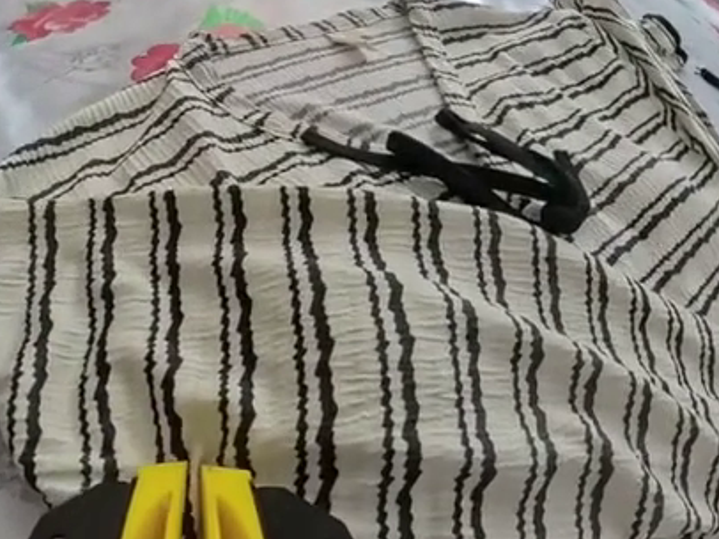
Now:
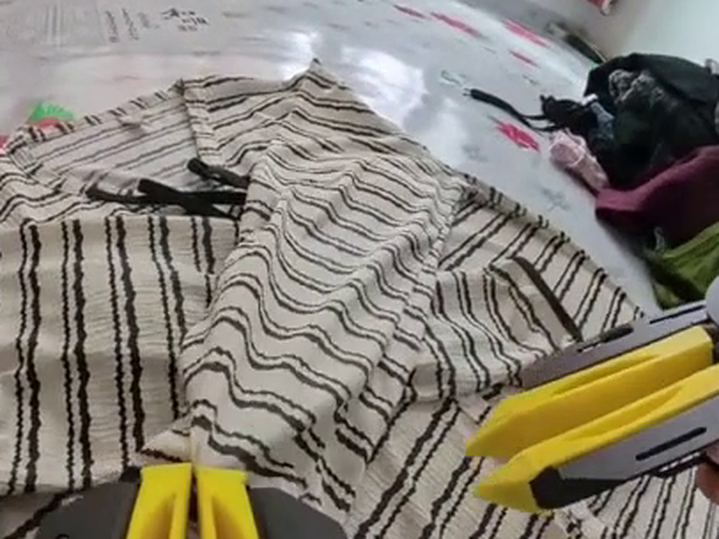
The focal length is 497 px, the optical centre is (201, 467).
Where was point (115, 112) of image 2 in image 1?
[322, 26]
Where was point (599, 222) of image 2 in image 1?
out of view
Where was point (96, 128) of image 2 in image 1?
[298, 45]
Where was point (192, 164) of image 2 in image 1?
[440, 114]
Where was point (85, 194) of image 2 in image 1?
[301, 139]
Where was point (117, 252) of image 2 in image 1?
[366, 248]
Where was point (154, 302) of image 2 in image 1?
[440, 358]
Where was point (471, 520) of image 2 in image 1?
out of view
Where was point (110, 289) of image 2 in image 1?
[373, 325]
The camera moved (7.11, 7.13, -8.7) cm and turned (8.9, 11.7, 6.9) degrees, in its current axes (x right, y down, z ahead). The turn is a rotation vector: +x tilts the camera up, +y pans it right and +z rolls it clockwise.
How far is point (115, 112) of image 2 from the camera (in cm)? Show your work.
In image 1: (322, 26)
Lens distortion: too large to triangulate
Estimated depth ≈ 39.4 cm
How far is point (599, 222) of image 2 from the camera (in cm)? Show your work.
In image 1: out of view, so can't triangulate
Estimated depth ≈ 45.1 cm
